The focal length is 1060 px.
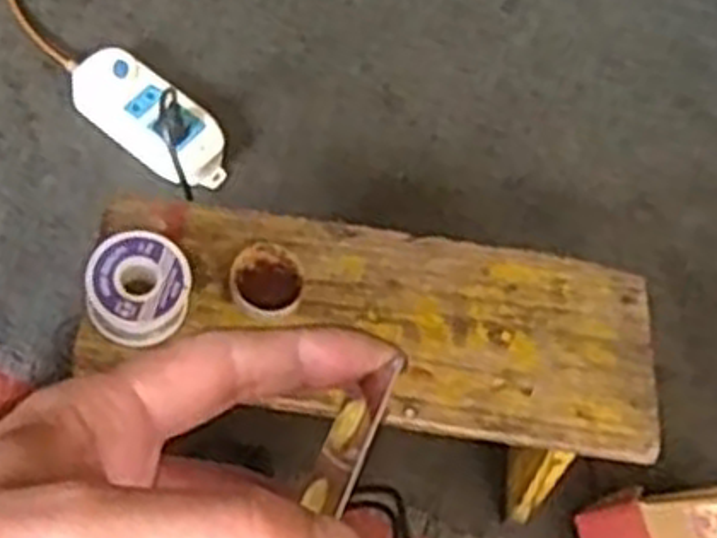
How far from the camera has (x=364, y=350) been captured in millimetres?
276

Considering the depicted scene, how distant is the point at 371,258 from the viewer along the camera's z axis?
0.617 metres

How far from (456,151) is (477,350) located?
1.020 ft

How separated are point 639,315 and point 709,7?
0.485 metres

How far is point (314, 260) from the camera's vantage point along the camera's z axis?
0.605 m

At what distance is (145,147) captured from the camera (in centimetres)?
80.8

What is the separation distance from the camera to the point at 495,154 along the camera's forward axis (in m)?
0.894

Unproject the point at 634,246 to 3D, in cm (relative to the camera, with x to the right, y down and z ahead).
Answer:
(20.9, -2.1, 88.6)

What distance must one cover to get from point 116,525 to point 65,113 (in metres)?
0.675

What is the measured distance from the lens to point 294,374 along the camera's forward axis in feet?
0.894

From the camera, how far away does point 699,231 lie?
89.8cm

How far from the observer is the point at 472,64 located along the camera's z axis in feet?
3.047

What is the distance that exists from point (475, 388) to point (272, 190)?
289 millimetres

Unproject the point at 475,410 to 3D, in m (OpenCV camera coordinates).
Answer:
(0.058, 0.072, 0.594)

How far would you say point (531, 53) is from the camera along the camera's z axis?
94.6 cm

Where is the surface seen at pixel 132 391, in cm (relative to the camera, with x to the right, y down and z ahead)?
(-5.5, 3.0, 25.7)
